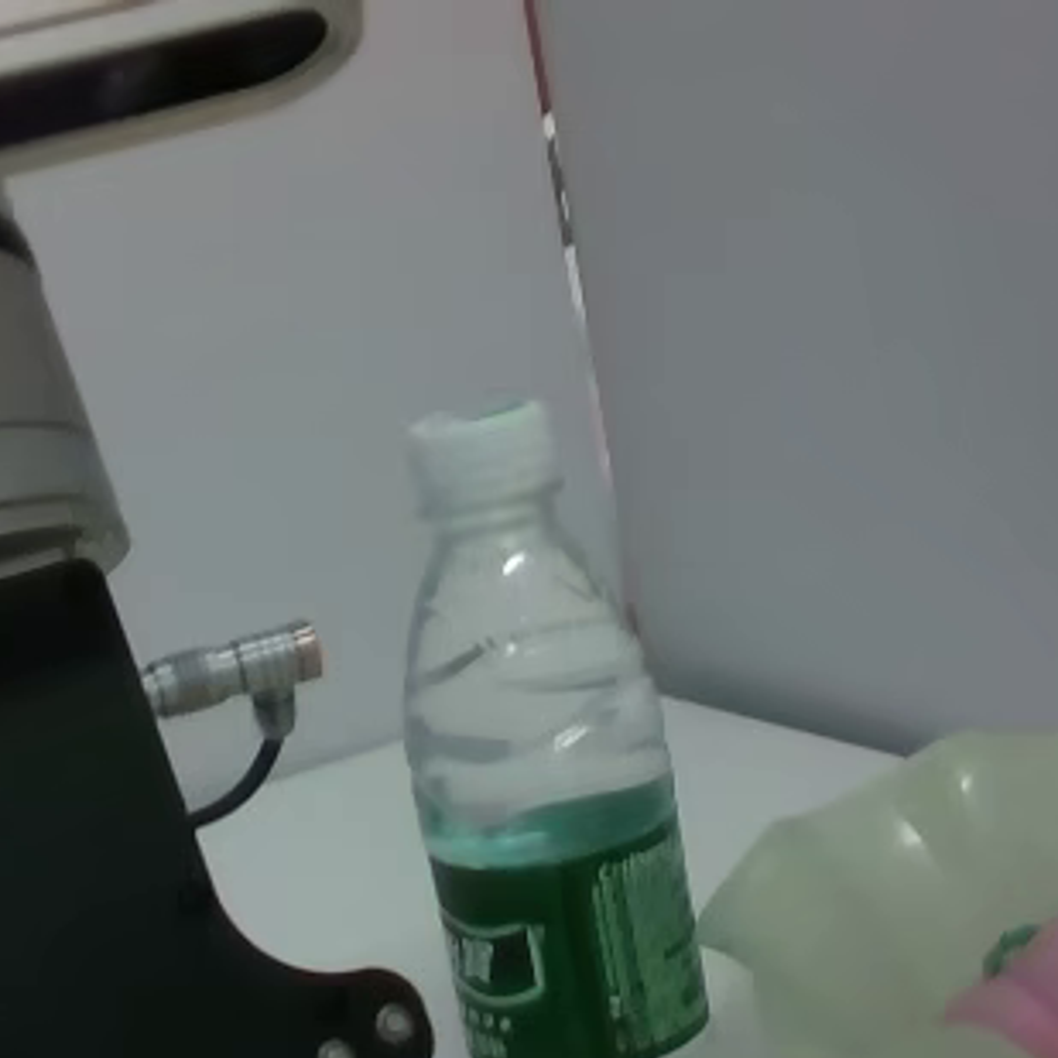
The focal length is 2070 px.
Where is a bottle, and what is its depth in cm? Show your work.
Location: (535, 744)
Opposite edges: (422, 816), (669, 772)
Size in pixels = sqrt((669 - 422)^2 + (816 - 772)^2) = 251 px
Real size ≈ 5.6 cm
Distance = focal length * real size / size in pixels = 2070 * 5.6 / 251 = 46.2 cm
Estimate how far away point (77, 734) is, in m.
0.282
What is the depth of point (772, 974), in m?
0.467
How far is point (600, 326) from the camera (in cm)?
87.5
